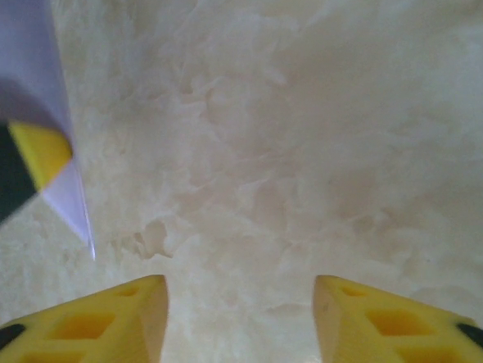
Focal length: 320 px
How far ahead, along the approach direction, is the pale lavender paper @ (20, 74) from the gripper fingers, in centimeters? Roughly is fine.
Around 10 cm
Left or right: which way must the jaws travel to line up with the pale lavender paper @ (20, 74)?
Left
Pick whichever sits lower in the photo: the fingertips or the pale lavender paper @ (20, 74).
The fingertips
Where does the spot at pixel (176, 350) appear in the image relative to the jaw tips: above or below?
Below
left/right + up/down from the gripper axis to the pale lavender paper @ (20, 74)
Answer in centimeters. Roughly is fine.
Left by 12 cm, up by 4 cm
